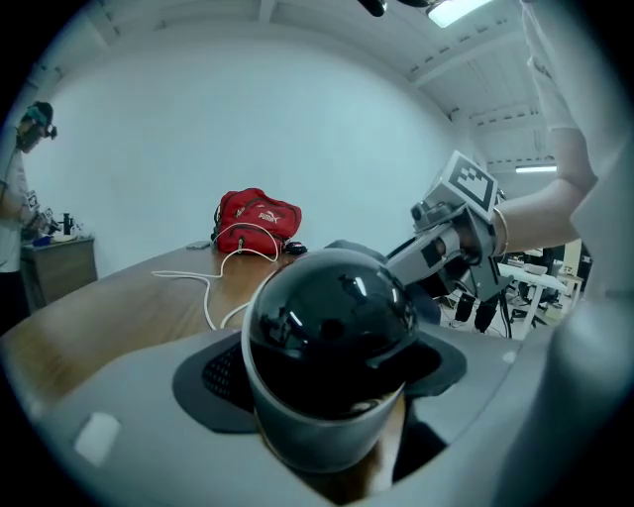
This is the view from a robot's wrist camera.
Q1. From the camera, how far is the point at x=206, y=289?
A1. Approximately 9.1 in.

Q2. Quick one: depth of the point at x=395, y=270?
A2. Approximately 5.1 in.

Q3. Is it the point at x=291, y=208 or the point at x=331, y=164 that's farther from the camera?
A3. The point at x=331, y=164.

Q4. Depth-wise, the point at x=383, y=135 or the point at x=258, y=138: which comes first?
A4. The point at x=258, y=138.

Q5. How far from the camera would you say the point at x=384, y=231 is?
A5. Approximately 43.4 in.

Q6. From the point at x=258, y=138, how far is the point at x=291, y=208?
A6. Approximately 19.2 in.

